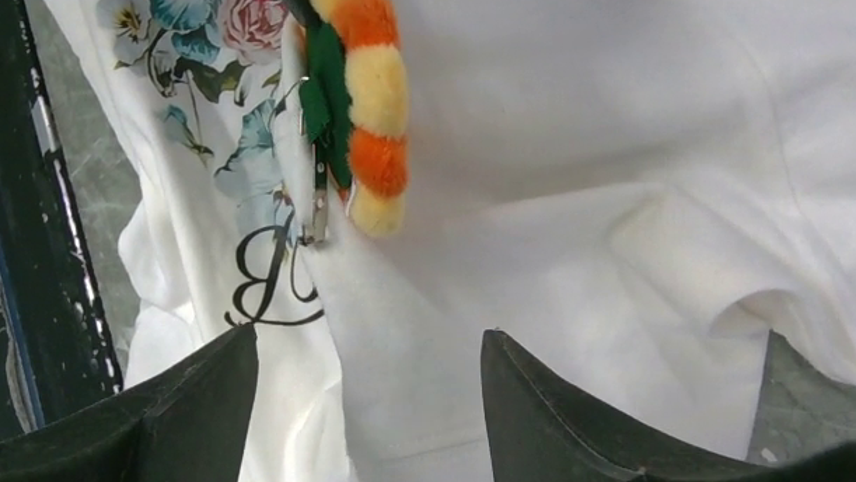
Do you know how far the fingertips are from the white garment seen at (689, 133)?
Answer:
4.5 inches
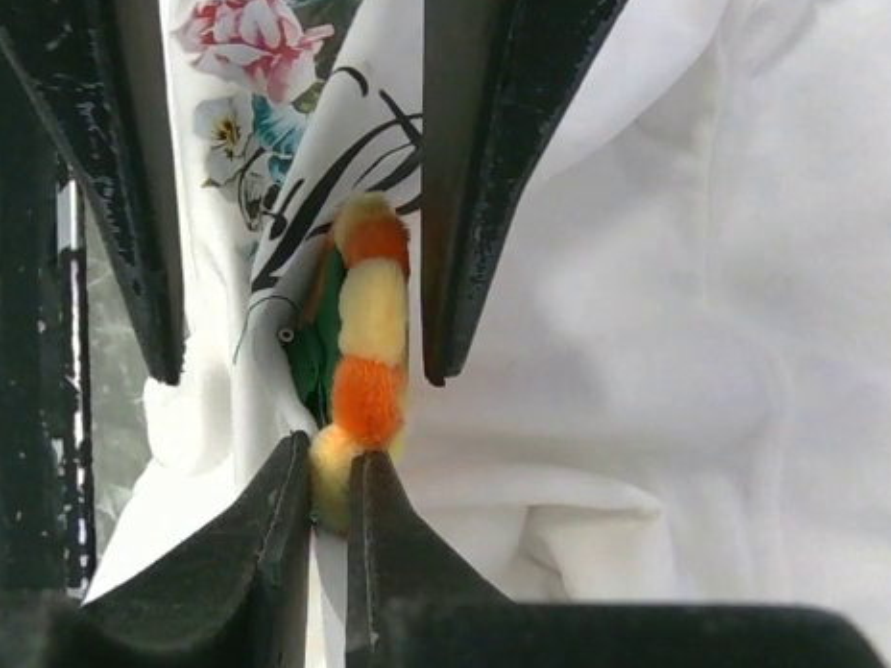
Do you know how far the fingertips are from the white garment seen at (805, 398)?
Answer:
5.5 inches
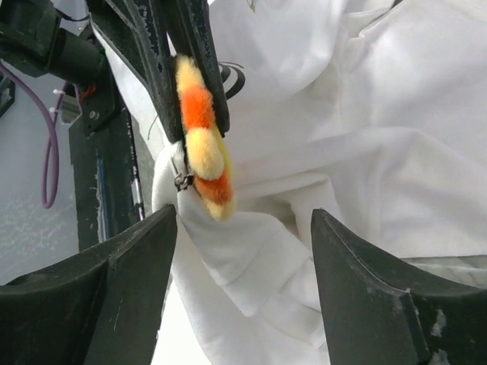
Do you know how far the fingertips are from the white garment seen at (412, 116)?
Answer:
6.0 inches
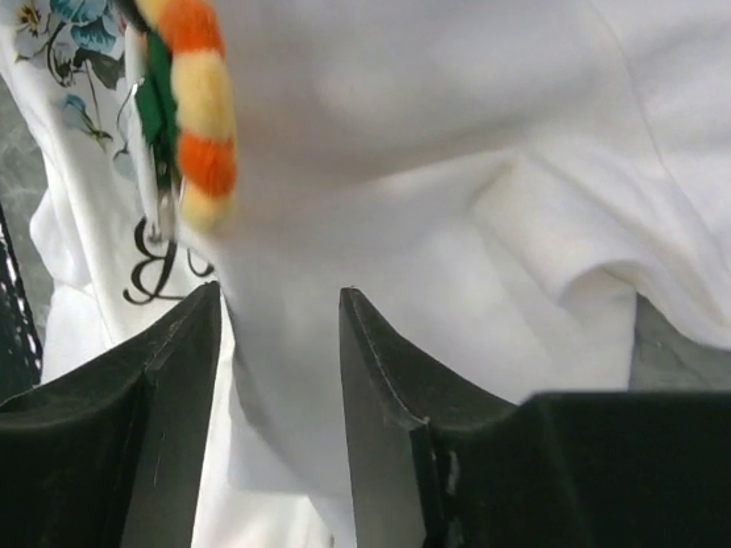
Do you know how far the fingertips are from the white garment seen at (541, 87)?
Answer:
3.7 inches
